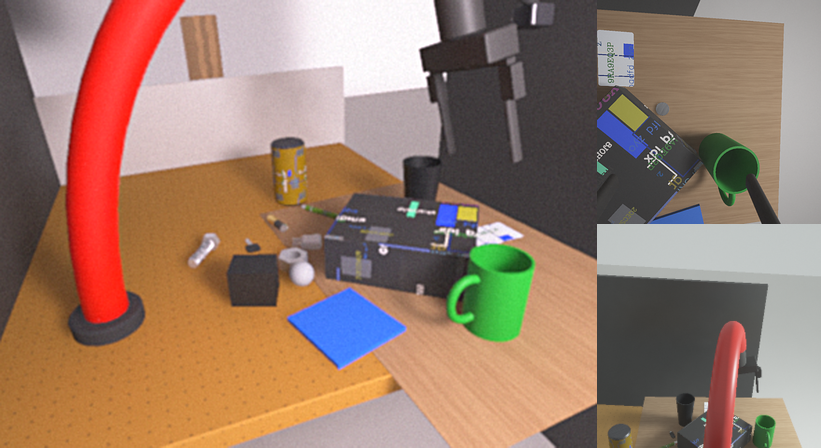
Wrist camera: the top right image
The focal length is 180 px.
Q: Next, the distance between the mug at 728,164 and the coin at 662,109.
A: 0.155 m
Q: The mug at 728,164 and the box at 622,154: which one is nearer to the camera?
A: The box
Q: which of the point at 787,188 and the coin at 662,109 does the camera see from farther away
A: The point at 787,188
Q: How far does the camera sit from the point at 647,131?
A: 0.235 m
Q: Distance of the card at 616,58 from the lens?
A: 0.277 m
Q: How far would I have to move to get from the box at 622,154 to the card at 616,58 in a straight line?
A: 0.153 m
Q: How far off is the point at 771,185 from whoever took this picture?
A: 0.374 m
